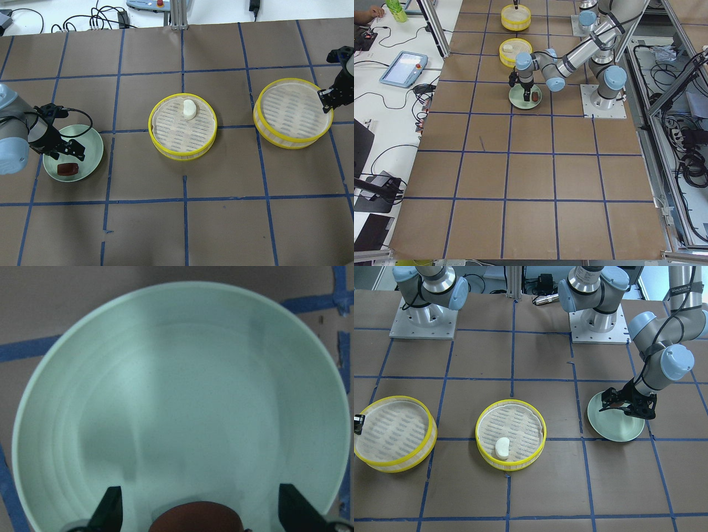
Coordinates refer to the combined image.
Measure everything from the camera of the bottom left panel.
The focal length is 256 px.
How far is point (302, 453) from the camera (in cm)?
17.7
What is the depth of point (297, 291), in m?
0.165
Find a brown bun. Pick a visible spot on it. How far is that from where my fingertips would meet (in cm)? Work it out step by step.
Where the fingertips would meet: pixel (198, 492), depth ≈ 16.0 cm
Brown bun: pixel (196, 519), depth ≈ 16.7 cm
Ahead = object depth − fingertip depth = 16.7 − 16.0 = 0.7 cm
Right of the fingertips ≈ -0.1 cm
Down from the fingertips ≈ 2.0 cm
Total distance = √(ahead² + right² + down²) = √(0.7² + (-0.1)² + 2.0²) = 2.1 cm
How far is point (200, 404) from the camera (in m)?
0.169
